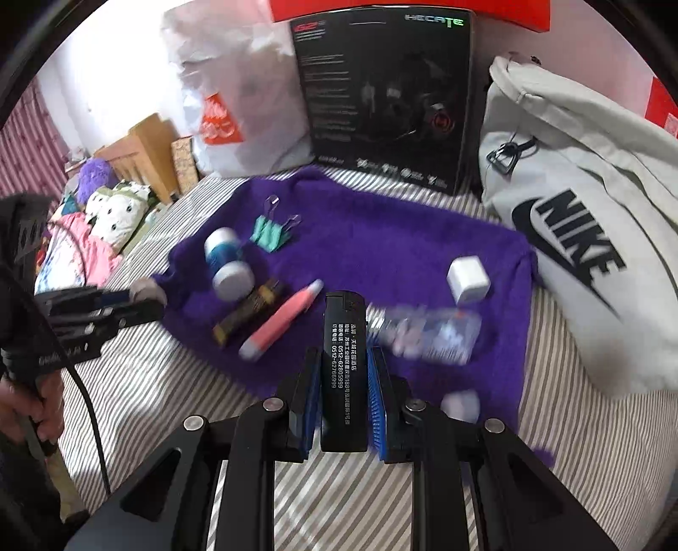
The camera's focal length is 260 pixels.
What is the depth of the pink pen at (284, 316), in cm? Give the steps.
Real size ~ 9.3 cm
Edge pixels: (243, 359), (320, 280)
Size in the image = sqrt((320 - 243)**2 + (359 - 280)**2) = 110 px
Depth = focal length * real size / size in the image = 260 * 9.3 / 110 = 22.0 cm
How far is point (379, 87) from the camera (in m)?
0.224
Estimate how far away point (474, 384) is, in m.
0.166
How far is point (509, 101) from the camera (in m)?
0.150
